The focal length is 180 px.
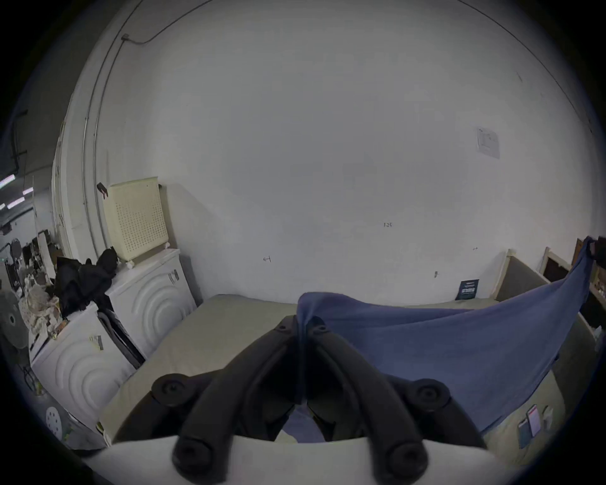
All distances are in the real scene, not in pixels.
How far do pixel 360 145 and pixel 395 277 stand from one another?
2.308 ft

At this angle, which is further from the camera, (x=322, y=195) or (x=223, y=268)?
(x=223, y=268)

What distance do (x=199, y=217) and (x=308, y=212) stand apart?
0.693 metres

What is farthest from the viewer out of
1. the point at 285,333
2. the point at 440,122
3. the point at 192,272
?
the point at 192,272

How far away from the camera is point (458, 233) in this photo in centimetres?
74.2

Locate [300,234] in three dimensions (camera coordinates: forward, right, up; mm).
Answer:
(913, -15, 45)

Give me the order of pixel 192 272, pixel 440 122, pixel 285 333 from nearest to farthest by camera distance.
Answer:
pixel 285 333 → pixel 440 122 → pixel 192 272

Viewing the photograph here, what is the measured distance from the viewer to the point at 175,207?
101.6 cm

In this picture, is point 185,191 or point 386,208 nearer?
point 386,208

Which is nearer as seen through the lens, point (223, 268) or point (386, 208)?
point (386, 208)

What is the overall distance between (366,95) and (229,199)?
892 millimetres

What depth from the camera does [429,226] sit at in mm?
770

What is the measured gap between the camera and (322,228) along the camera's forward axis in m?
0.881

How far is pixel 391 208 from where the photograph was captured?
78.4 centimetres

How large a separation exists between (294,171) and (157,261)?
925 millimetres

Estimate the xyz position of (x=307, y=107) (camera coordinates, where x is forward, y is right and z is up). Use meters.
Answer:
(0.692, 0.017, 0.645)

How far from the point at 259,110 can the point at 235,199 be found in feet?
1.623

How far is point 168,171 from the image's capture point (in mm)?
932

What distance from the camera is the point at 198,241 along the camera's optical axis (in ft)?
3.488

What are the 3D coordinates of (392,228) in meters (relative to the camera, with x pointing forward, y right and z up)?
(0.815, 0.440, 0.072)

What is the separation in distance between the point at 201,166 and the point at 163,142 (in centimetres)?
46.2

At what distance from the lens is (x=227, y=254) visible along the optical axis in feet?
3.425

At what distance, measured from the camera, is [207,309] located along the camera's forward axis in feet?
3.071
